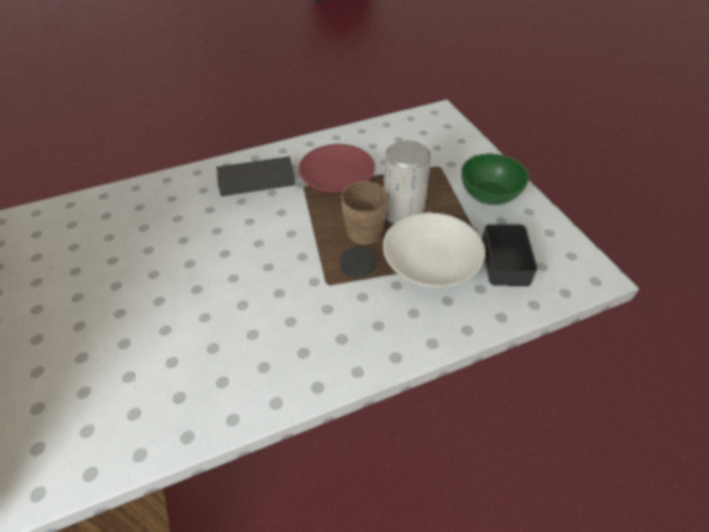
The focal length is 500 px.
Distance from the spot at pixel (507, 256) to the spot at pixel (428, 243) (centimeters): 11.9
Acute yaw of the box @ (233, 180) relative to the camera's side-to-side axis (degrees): 13
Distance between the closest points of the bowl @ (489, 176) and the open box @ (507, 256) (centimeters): 5.1
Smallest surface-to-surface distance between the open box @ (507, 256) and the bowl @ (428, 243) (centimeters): 0.8
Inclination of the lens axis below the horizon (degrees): 49
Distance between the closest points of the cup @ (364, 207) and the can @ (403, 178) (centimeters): 1.0
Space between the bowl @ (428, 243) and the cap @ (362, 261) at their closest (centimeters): 2.1
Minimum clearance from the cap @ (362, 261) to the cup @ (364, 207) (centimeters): 1.4
